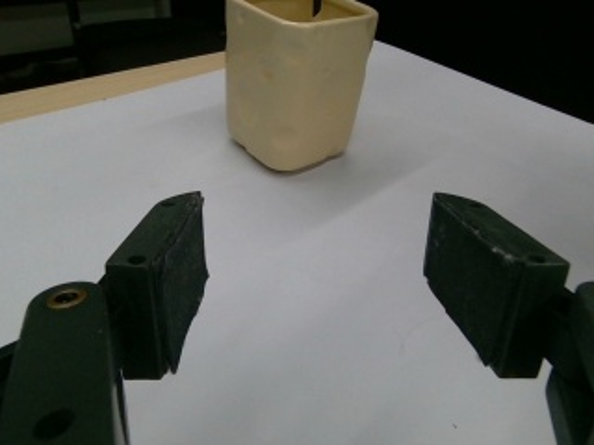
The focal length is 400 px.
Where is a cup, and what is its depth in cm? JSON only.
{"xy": [299, 50], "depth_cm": 23.8}
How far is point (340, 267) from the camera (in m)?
0.241
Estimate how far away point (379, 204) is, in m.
0.289
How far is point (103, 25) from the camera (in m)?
1.126
